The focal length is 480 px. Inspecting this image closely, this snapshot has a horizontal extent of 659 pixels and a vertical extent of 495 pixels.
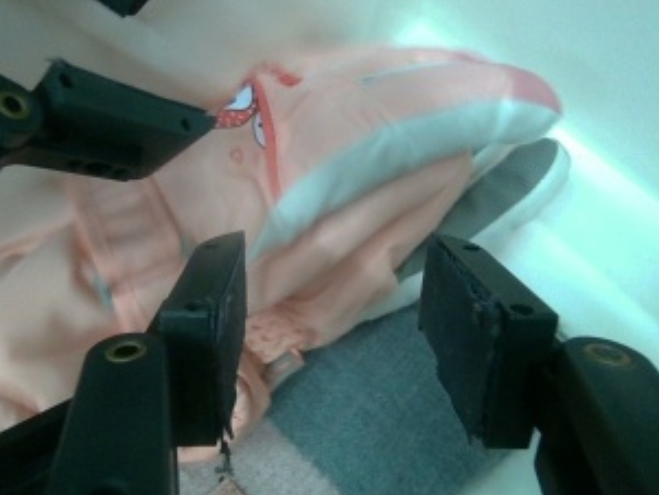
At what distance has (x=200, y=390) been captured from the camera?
7.1cm

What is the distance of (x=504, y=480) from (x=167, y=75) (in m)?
0.193

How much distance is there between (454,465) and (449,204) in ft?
0.306

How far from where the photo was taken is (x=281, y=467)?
0.169 metres

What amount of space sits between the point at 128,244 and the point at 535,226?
18.2cm

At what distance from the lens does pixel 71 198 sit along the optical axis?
0.412ft

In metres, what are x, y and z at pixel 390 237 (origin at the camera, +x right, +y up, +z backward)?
(0.020, 0.003, -0.162)

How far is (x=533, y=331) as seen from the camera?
0.245 feet

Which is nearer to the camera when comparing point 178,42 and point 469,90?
point 469,90

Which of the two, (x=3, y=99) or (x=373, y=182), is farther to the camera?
(x=373, y=182)

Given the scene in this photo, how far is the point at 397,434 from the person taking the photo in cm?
17.5

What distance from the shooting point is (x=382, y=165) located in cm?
13.8

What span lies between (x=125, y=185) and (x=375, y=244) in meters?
0.080

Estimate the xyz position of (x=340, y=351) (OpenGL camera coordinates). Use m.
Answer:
(0.004, -0.041, -0.188)

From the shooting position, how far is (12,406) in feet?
0.339

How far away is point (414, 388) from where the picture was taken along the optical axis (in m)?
0.182

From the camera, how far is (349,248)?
0.150 metres

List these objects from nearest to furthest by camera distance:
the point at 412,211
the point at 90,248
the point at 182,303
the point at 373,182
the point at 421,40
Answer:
the point at 182,303, the point at 90,248, the point at 373,182, the point at 412,211, the point at 421,40

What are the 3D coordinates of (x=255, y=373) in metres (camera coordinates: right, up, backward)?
(-0.026, -0.043, -0.160)

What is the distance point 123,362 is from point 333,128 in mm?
93

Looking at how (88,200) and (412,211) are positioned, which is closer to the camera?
(88,200)

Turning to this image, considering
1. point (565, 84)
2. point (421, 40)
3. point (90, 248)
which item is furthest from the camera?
point (421, 40)

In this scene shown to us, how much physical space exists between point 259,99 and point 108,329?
0.080m
